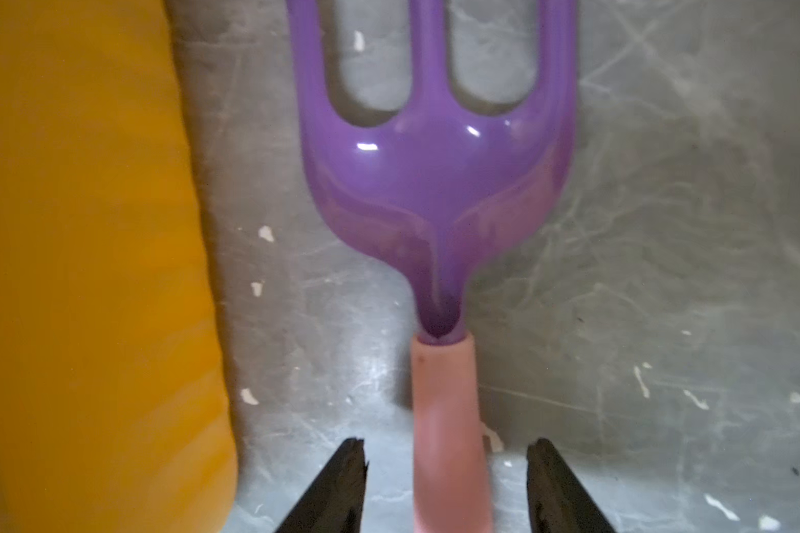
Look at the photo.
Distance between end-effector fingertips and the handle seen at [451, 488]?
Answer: ~0.7cm
